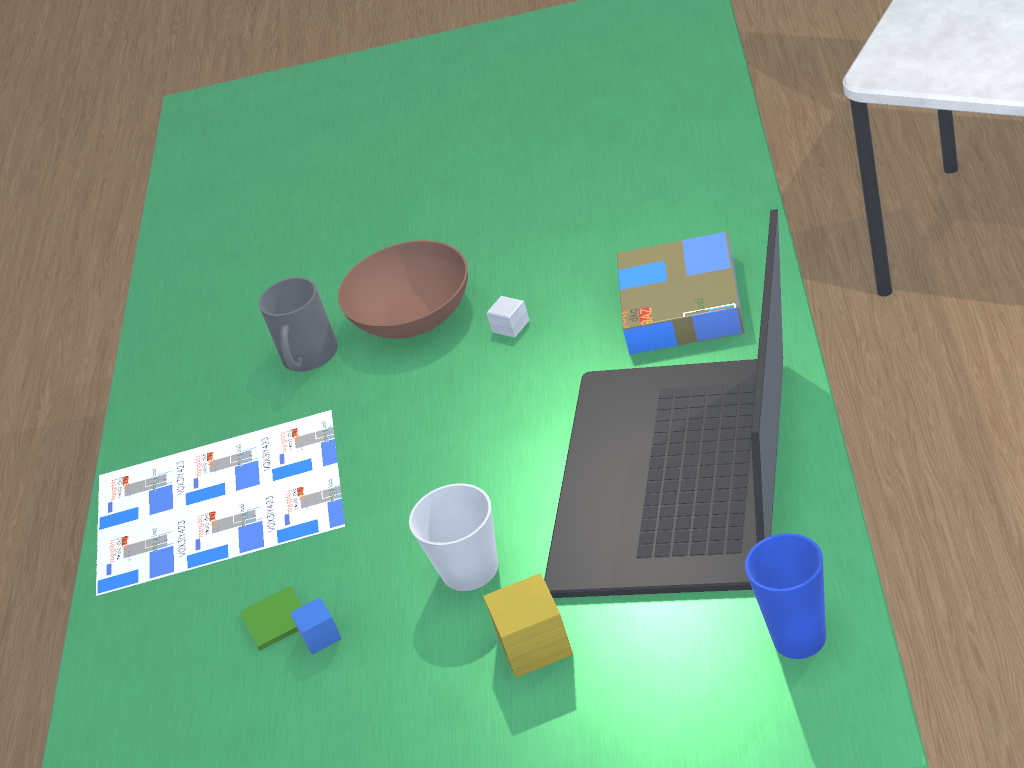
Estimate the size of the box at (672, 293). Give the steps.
Real size ≈ 13.9 cm
Endpoints: (621, 303), (736, 282)
Apparent size = √((736 - 621)² + (303 - 282)²) = 117 px
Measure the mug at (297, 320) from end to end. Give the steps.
Real size ≈ 11.9 cm
Endpoints: (281, 280), (315, 367)
Apparent size = √((315 - 281)² + (367 - 280)²) = 93 px
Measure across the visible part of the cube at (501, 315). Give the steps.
Real size ≈ 5.3 cm
Endpoints: (487, 312), (528, 321)
Apparent size = √((528 - 487)² + (321 - 312)²) = 42 px
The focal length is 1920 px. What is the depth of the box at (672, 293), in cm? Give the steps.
Depth = focal length × real size / apparent size = 1920 × 13.9 / 117 = 228.1 cm
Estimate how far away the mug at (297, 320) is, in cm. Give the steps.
Depth = focal length × real size / apparent size = 1920 × 11.9 / 93 = 245.7 cm
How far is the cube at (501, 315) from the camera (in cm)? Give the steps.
Depth = focal length × real size / apparent size = 1920 × 5.3 / 42 = 242.3 cm
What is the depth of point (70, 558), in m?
3.513
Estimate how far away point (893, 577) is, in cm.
302.3
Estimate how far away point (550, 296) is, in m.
2.416
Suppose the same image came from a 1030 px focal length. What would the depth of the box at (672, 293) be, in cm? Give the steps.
Depth = focal length × real size / apparent size = 1030 × 13.9 / 117 = 122.4 cm
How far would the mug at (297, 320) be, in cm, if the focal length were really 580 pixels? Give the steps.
Depth = focal length × real size / apparent size = 580 × 11.9 / 93 = 74.2 cm
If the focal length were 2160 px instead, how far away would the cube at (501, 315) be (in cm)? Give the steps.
Depth = focal length × real size / apparent size = 2160 × 5.3 / 42 = 272.6 cm
